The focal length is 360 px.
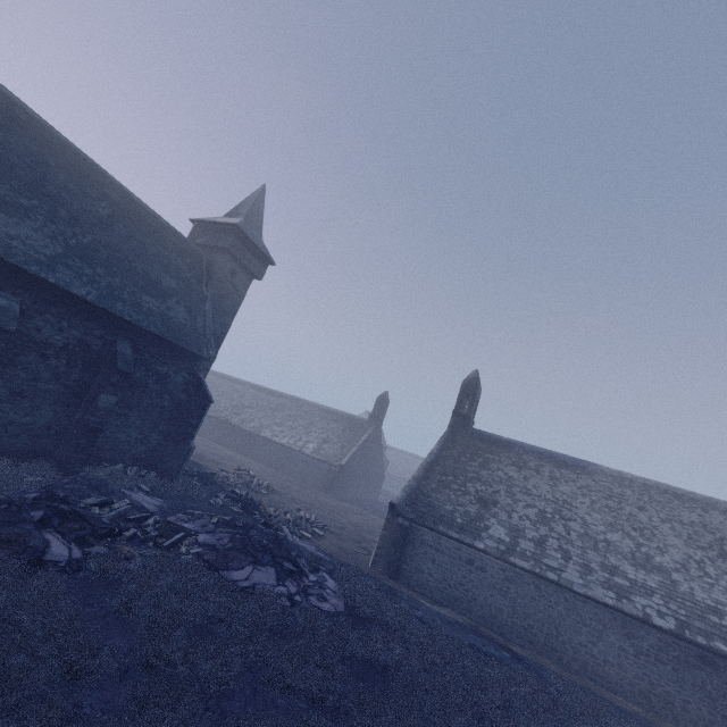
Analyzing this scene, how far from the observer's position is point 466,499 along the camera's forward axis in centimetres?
1919

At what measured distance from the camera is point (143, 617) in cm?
764

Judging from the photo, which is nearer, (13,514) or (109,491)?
(13,514)

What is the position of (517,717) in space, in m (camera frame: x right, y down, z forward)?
(3.74, 8.59, 8.83)

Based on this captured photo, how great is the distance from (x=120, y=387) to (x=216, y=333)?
8570 mm

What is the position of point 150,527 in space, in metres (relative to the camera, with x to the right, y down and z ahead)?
(-7.17, 5.53, 12.24)

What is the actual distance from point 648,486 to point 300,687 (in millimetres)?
21219

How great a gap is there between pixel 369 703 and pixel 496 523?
39.9 feet

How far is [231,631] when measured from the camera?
8594 millimetres

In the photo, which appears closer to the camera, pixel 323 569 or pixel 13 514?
pixel 13 514

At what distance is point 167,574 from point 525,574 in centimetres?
1414

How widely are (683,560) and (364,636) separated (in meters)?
15.2

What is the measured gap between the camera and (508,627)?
1532cm

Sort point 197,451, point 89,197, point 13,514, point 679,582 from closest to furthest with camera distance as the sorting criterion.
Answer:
point 13,514
point 679,582
point 89,197
point 197,451

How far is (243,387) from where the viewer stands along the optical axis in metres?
53.7

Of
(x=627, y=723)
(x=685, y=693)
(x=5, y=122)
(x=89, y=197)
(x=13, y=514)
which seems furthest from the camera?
(x=89, y=197)

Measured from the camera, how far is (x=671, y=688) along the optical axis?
13008 mm

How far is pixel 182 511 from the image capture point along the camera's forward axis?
16.0 meters

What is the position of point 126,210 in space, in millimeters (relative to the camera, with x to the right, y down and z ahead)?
(-11901, -7677, 18266)

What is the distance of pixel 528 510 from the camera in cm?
1847

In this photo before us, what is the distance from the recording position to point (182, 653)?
7.20 meters

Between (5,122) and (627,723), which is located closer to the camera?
(627,723)

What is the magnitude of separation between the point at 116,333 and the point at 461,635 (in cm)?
1893
